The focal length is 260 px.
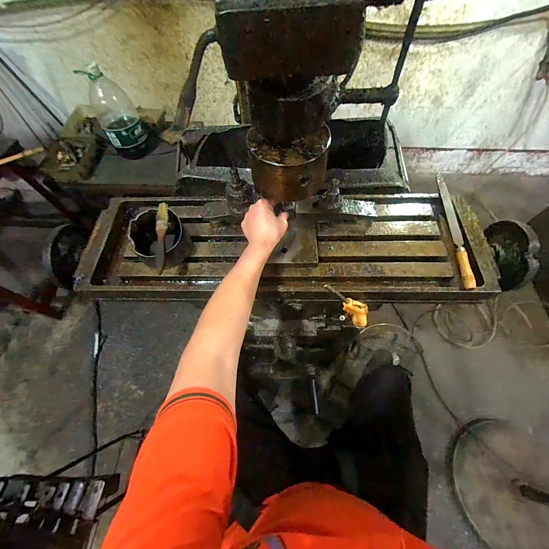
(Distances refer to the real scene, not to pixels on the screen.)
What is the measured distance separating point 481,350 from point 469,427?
36.2 centimetres

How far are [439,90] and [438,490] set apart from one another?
1.859 meters

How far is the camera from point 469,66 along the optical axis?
4.075 ft

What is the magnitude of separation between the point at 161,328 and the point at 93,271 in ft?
3.171

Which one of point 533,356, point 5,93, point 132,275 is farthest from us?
point 5,93

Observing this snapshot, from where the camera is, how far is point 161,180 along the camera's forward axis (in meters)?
1.358

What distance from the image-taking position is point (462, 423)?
43.43 inches

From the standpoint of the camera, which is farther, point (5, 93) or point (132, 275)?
point (5, 93)

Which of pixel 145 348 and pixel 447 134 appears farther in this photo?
pixel 447 134

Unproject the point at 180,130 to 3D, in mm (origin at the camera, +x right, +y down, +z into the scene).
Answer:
(-522, -802, 1435)

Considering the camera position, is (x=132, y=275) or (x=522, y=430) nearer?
(x=132, y=275)

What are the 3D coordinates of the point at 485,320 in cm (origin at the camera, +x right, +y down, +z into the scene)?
(102.5, 22.3, 125.4)

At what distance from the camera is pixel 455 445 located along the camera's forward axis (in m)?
1.076

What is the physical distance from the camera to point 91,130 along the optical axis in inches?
54.35

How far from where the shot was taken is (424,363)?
1.241m

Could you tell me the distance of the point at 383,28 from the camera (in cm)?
114.0

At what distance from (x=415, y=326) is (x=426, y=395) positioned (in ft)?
1.048

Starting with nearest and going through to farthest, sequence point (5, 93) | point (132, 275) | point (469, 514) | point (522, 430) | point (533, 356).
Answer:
point (132, 275) → point (469, 514) → point (522, 430) → point (533, 356) → point (5, 93)

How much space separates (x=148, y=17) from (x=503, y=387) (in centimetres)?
234.4

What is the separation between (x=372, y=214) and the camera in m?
0.517

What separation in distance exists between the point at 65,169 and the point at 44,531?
4.444 ft

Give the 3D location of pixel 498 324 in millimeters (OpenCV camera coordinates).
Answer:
(1124, 249, 1294)

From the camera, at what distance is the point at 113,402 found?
3.807ft
